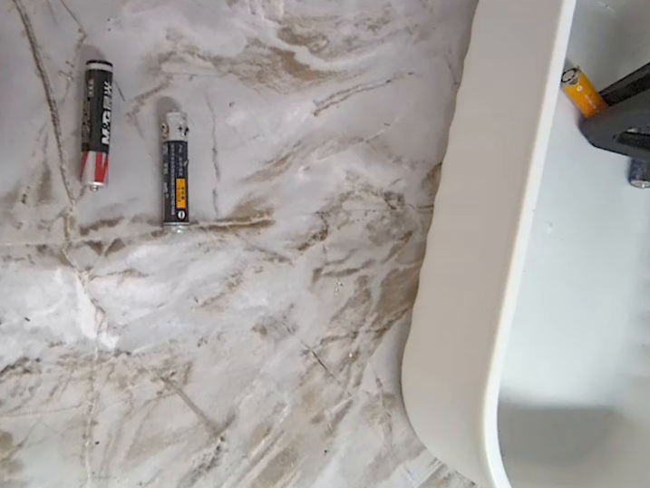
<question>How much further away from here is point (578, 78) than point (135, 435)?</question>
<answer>Something like 0.08 m.</answer>
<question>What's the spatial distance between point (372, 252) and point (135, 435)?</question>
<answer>About 0.12 m apart.</answer>
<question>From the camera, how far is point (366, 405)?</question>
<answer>The depth is 0.28 m.</answer>
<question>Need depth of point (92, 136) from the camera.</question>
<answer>Roughly 0.21 m from the viewpoint.</answer>
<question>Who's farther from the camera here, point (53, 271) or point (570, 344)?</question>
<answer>The more distant is point (570, 344).</answer>
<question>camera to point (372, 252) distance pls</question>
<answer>Estimated at 0.28 m.</answer>
